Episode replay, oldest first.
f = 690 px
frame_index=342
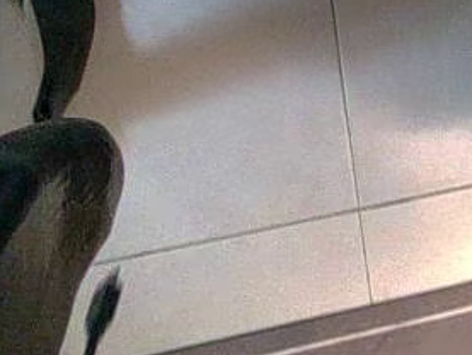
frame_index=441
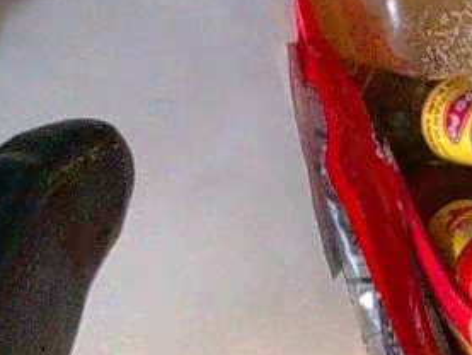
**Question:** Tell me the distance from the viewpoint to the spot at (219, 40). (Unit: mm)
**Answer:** 569

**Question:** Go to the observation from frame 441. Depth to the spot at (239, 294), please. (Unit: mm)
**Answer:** 626

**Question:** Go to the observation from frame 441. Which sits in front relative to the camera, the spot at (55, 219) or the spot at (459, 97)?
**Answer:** spot at (55, 219)

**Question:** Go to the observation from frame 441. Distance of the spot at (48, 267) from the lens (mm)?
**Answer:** 76

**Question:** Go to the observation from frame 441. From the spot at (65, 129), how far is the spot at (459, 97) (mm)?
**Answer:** 186

